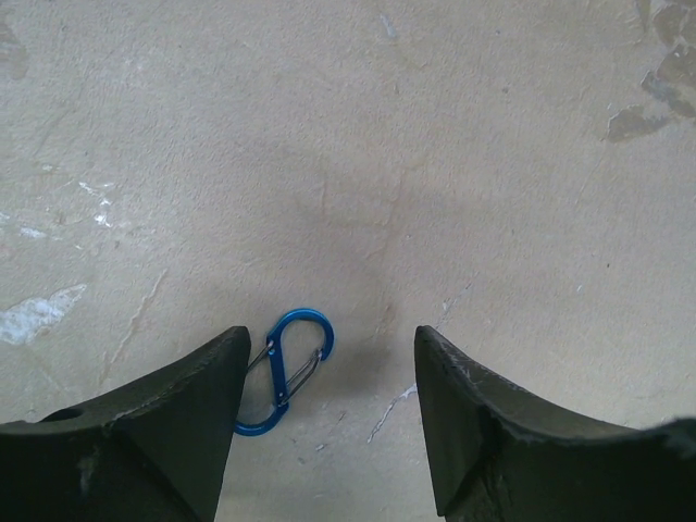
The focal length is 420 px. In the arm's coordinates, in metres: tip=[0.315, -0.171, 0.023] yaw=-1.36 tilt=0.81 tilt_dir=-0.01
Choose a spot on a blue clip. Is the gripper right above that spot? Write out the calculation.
Blue clip: at (284, 390)
Where the gripper would land: (324, 329)
Gap right in the image ≈ -0.015 m
Gap up in the image ≈ -0.022 m
Image right, in the arm's axes = (cos(yaw), sin(yaw)) = (cos(-1.36), sin(-1.36)) = (0.209, -0.978)
Image up, in the arm's axes = (-sin(yaw), cos(yaw)) = (0.978, 0.209)
Move = gap right × image right + gap up × image up = -0.015 × (0.209, -0.978) + (-0.022) × (0.978, 0.209) = (-0.025, 0.010) m
New position = tip + move = (0.315, -0.171) + (-0.025, 0.010) = (0.290, -0.161) m
Distance to move = √((-0.025)² + 0.010²) = 0.027 m
Lined up (within 0.02 m)? 0.027 ≥ 0.02, so no
